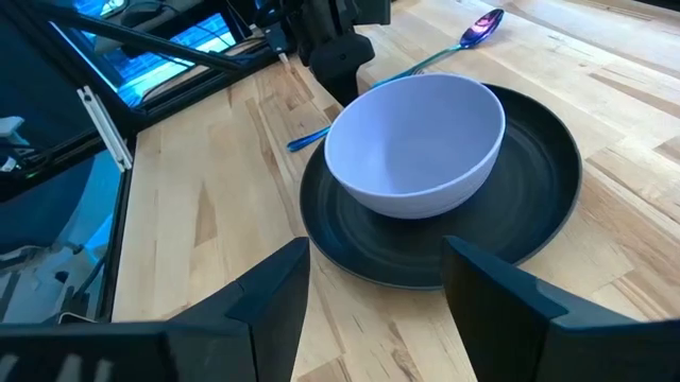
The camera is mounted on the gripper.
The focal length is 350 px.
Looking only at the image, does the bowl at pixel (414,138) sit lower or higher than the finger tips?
higher

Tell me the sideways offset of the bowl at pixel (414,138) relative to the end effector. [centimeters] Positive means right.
6.0

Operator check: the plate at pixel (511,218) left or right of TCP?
right

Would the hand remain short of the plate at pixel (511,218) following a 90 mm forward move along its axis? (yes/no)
yes

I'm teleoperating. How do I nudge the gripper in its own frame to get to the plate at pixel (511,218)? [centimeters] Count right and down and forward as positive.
13.1, 6.9, 17.5

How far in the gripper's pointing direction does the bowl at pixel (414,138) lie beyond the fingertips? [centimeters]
26.4

